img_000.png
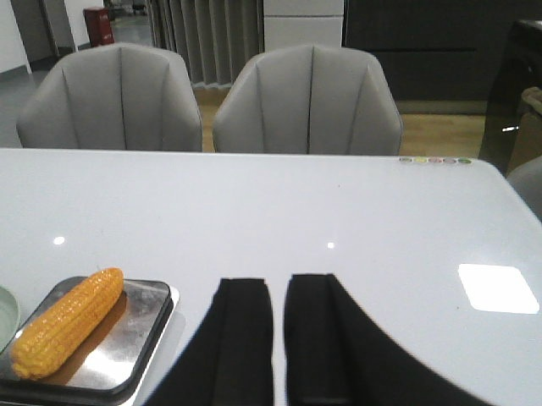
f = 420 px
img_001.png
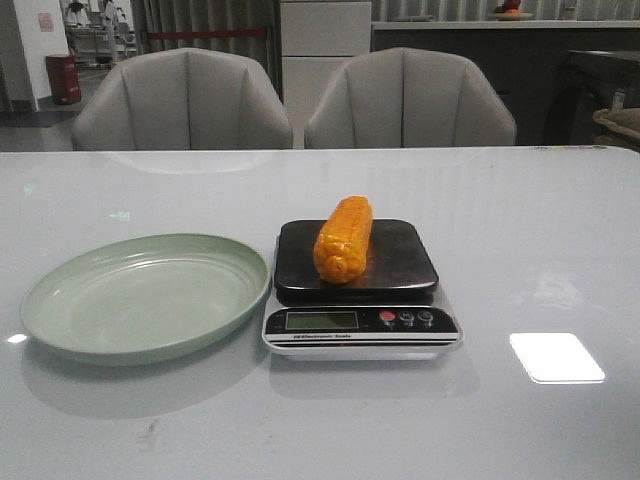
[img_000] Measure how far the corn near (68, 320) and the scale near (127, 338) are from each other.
Around 5.9 centimetres.

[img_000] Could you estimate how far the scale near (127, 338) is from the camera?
Around 41.3 centimetres.

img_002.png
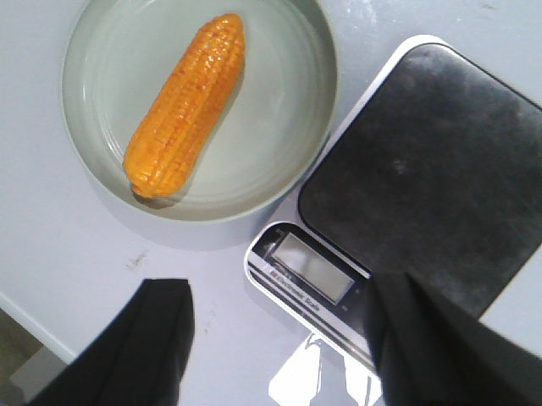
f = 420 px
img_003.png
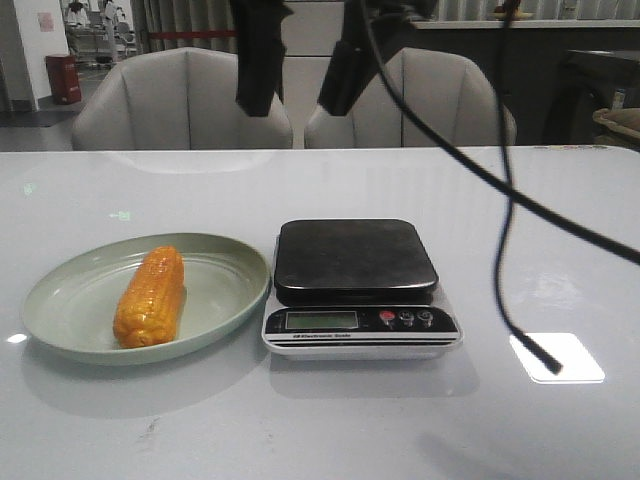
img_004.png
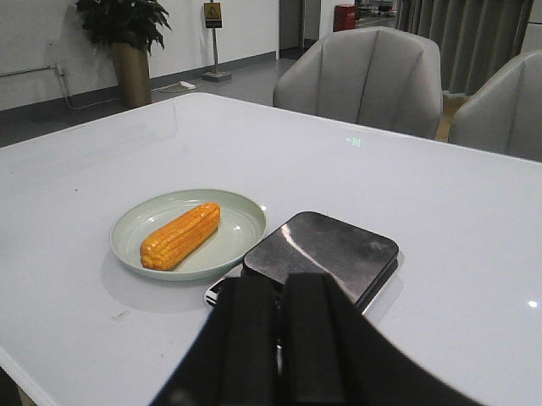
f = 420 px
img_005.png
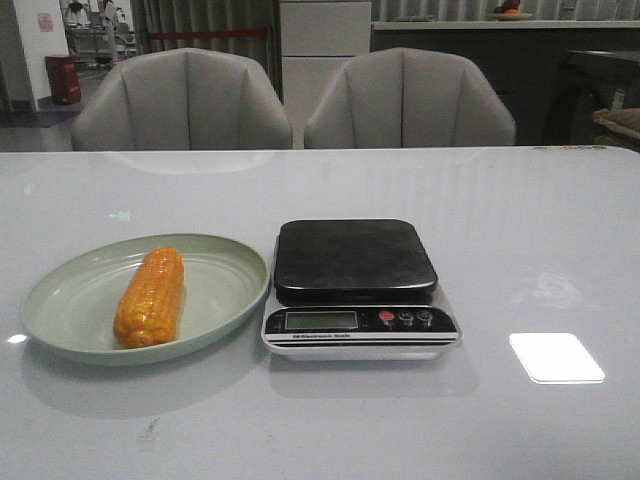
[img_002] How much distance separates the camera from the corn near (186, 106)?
Around 27.1 centimetres.

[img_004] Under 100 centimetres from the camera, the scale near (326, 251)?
Yes.

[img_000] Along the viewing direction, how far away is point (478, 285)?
Around 51.9 centimetres.

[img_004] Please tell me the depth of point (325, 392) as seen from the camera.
Around 8.0 centimetres.

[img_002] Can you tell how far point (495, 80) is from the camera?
Around 25.3 centimetres.

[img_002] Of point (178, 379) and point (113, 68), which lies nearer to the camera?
Point (178, 379).

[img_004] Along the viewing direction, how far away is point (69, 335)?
Around 41.5 centimetres.

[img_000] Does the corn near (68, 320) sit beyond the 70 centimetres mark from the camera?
No.

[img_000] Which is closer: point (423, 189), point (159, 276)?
Point (159, 276).

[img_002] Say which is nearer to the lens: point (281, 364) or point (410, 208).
Point (410, 208).

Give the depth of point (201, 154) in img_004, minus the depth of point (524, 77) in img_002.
52.9 centimetres.

